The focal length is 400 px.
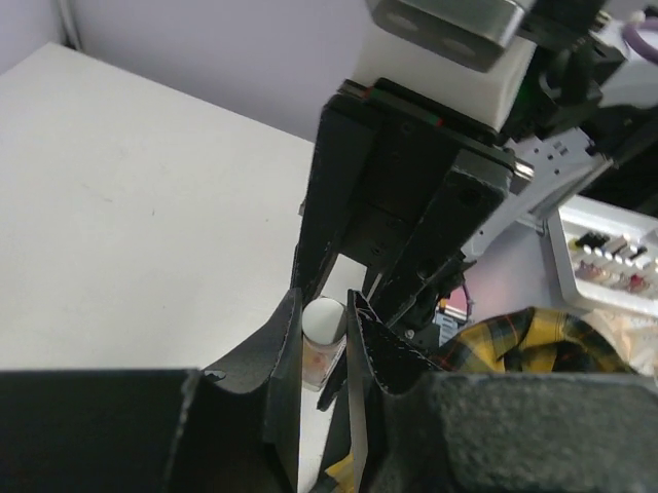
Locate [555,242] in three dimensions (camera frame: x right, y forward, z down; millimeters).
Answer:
(440, 785, -20)

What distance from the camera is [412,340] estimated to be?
1.990ft

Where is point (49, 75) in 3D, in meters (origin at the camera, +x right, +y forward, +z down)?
(-0.493, 0.699, -0.311)

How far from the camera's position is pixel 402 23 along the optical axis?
0.113 meters

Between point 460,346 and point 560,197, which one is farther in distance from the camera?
point 560,197

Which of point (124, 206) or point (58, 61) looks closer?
point (124, 206)

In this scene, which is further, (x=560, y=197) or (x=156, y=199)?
(x=560, y=197)

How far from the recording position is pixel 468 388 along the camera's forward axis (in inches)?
1.32

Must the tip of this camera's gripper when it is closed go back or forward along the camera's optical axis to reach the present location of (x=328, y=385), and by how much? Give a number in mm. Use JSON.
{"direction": "forward", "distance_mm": 27}

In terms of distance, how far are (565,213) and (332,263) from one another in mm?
789

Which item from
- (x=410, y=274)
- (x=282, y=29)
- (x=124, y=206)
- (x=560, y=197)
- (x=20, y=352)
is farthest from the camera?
(x=560, y=197)

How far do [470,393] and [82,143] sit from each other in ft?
2.490

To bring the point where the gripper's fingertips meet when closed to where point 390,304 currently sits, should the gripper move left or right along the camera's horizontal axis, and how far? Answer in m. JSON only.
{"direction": "right", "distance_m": 0.026}

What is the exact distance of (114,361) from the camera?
489 mm

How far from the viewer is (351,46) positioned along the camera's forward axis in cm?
68.2

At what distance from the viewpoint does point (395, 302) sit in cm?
16.9

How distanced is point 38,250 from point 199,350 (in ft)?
0.844

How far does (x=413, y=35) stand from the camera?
11.8 centimetres

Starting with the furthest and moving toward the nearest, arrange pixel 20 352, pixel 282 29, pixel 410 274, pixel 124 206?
pixel 282 29 > pixel 124 206 > pixel 20 352 > pixel 410 274

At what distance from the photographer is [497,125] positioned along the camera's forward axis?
143 millimetres

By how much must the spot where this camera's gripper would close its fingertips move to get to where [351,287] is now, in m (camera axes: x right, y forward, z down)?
(0.033, 0.488, 0.037)

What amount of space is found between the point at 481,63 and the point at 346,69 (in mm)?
660

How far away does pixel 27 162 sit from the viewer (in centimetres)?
59.7

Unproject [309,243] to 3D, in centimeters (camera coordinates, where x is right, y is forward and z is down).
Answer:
(-0.9, 16.9, -0.4)

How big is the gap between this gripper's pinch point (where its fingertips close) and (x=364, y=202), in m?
0.051

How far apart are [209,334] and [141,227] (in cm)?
19.6

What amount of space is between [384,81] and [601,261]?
75.1 cm
